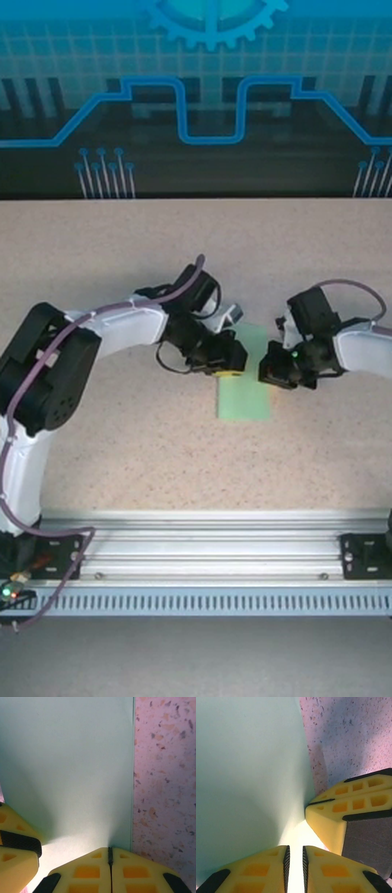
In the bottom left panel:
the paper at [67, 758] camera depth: 91 millimetres
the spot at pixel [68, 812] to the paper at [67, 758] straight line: 33 millimetres
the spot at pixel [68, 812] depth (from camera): 102 millimetres
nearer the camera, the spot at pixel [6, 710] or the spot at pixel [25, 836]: the spot at pixel [25, 836]
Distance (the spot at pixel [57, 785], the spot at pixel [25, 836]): 34 millimetres
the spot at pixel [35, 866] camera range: 87 millimetres
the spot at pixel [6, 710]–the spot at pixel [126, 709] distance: 91 millimetres
